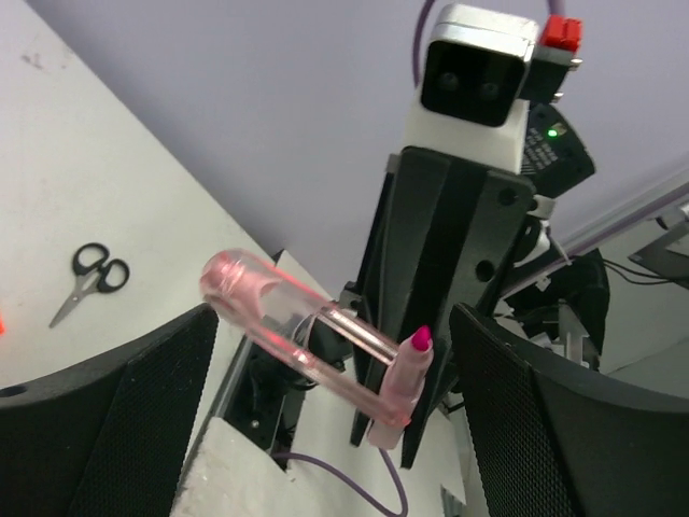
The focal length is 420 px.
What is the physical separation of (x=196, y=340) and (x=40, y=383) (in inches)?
1.73

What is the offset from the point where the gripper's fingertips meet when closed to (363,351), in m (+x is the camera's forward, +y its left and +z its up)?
(0.008, -0.013, -0.009)

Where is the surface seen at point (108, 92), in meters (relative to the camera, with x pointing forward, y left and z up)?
(0.652, 0.382, 0.266)

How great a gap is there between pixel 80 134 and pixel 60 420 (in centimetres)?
60.8

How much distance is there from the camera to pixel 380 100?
2.200 ft

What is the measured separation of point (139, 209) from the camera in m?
0.56

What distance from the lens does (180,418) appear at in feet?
0.36

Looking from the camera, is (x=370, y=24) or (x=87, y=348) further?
(x=370, y=24)

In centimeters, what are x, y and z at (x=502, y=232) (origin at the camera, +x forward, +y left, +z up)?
(17.5, -6.3, 1.2)

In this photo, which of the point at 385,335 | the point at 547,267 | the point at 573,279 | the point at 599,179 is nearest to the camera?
the point at 385,335

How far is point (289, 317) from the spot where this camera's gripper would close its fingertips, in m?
0.01

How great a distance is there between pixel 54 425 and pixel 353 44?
2.211 ft

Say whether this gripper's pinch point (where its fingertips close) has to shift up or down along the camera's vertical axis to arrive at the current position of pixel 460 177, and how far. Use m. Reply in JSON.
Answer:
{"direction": "up", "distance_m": 0.061}

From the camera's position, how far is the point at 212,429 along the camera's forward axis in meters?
0.46

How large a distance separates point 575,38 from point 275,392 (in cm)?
49.6

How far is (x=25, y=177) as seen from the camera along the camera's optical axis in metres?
0.45

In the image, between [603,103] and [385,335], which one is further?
[603,103]

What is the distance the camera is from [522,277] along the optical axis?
0.55 meters

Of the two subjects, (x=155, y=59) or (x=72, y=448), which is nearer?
(x=72, y=448)

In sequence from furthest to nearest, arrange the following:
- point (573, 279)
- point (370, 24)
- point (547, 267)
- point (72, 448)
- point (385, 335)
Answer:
point (573, 279) > point (370, 24) > point (547, 267) > point (385, 335) > point (72, 448)

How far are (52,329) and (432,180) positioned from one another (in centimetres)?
38.3

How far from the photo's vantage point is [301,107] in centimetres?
68.2

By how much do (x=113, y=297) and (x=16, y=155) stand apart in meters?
0.19

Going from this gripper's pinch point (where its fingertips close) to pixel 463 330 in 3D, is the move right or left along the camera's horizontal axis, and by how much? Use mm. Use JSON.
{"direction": "right", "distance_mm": 42}

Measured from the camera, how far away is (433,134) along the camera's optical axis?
0.654ft

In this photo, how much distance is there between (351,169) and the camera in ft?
2.38

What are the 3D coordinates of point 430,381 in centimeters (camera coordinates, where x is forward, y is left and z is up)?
(15.8, -3.0, -4.5)
